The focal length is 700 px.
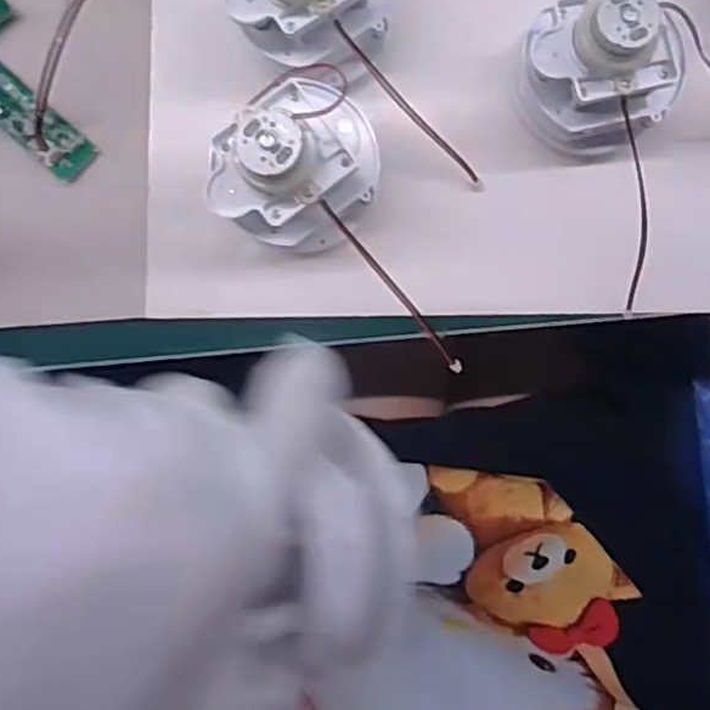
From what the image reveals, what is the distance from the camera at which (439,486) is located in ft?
1.309

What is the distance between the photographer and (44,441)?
0.477 ft

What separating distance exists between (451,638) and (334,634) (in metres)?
0.111

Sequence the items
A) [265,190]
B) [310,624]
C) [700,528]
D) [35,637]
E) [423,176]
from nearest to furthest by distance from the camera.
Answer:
1. [35,637]
2. [310,624]
3. [265,190]
4. [423,176]
5. [700,528]

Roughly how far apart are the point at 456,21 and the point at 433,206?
94 millimetres

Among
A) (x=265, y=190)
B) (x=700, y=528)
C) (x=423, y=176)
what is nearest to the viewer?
(x=265, y=190)

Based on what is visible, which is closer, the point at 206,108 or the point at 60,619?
the point at 60,619

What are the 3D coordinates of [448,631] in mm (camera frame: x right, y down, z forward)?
(38, 100, 291)

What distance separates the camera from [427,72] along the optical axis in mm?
319

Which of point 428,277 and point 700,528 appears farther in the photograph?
point 700,528

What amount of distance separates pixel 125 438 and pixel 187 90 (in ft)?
0.736

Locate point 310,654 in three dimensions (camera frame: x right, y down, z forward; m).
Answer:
(-0.009, 0.069, 0.189)

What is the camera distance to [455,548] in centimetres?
36.8

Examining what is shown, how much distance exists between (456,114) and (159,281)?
159 mm

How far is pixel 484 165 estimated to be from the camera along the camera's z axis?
32.1 centimetres

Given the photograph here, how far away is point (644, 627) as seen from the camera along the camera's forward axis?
20.13 inches

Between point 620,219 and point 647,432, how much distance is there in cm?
24.9

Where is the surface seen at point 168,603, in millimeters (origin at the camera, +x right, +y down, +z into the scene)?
(-32, 42, 144)

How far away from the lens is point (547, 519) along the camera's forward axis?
1.210 ft

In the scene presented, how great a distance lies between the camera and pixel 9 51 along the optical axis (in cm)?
33.3

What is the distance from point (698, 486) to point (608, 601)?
22.4 centimetres

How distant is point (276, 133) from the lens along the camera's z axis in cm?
24.2

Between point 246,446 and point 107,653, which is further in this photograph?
point 246,446
